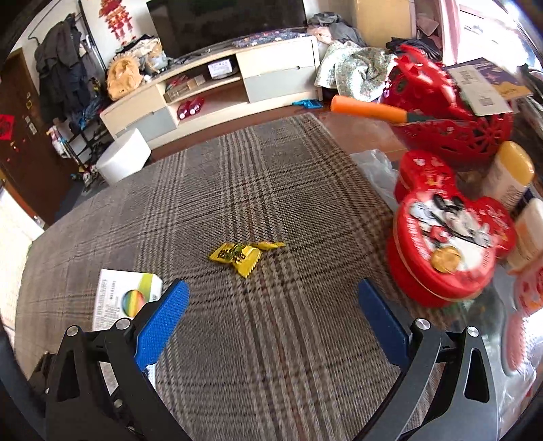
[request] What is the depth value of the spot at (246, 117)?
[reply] Approximately 1.219 metres.
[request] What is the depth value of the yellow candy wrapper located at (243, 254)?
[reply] Approximately 0.178 metres.
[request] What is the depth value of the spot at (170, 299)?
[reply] Approximately 0.090 metres.
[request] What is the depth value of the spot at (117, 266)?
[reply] Approximately 0.213 metres.
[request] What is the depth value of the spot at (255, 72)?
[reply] Approximately 0.994 metres.
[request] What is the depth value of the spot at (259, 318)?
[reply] Approximately 0.154 metres.
